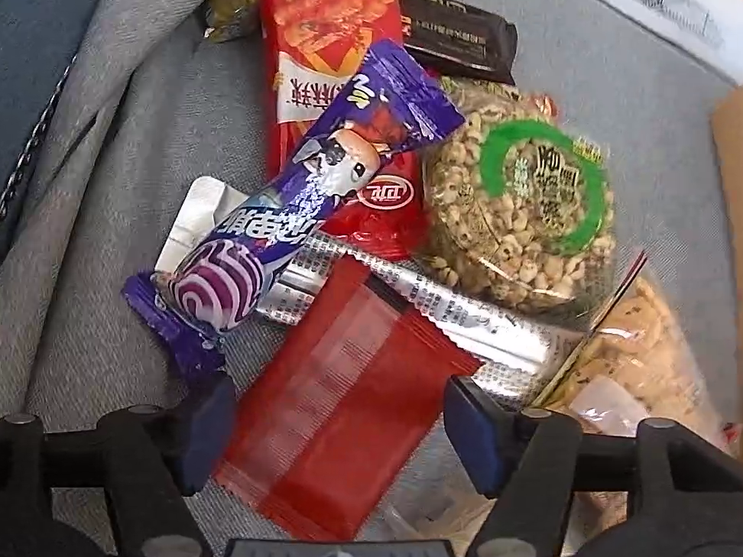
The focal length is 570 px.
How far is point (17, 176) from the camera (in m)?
0.148
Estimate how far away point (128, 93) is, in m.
0.184
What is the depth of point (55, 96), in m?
0.160
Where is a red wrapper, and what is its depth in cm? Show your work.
Pixel: (351, 388)
Edges: (262, 516), (413, 306)
Size in the image = √((413 − 262)² + (516 − 306)²) = 259 px
True size ≈ 8.1 cm
Depth = focal length × true size ÷ size in the image = 570 × 8.1 ÷ 259 = 17.8 cm
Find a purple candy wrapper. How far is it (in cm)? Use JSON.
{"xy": [282, 205], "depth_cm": 16.3}
